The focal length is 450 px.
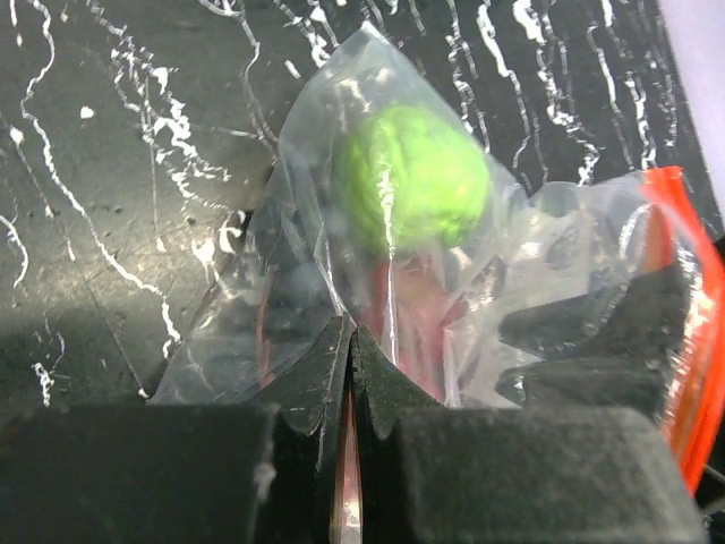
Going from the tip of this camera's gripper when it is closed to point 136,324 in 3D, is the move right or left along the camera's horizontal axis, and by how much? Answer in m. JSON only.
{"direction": "left", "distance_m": 0.089}

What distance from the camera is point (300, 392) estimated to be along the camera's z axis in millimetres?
86

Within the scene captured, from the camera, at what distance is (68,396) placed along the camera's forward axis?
0.170 m

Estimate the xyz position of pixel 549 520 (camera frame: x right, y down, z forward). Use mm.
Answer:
(13, 16, 29)

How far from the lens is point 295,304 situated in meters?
0.193

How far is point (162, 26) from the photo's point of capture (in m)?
0.200

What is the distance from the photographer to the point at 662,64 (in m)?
0.454

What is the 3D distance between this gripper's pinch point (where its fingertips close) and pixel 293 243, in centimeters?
6.4

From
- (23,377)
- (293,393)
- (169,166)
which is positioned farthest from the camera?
(169,166)

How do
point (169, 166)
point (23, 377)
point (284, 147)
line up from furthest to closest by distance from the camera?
point (284, 147), point (169, 166), point (23, 377)

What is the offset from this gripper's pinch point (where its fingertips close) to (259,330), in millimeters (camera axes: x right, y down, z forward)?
(-39, 5, 44)

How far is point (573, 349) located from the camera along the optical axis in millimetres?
186

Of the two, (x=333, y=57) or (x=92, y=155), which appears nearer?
(x=92, y=155)

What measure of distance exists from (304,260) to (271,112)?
83 mm

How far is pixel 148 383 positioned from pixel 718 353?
20.9 cm

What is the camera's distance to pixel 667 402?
0.471ft

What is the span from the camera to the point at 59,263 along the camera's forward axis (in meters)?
0.172

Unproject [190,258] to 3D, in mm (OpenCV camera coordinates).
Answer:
(-73, -7, 198)

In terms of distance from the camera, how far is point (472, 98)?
11.87 inches

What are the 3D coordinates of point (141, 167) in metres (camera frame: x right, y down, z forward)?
(-0.092, -0.047, 0.191)

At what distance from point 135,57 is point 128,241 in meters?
0.082

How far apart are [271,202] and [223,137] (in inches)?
1.53

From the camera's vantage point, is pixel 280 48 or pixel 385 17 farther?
pixel 385 17

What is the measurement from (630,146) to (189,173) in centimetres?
39.6

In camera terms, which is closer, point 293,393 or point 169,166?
point 293,393

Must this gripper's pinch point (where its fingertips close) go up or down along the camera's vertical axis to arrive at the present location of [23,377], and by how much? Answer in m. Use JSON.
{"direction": "down", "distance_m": 0.019}
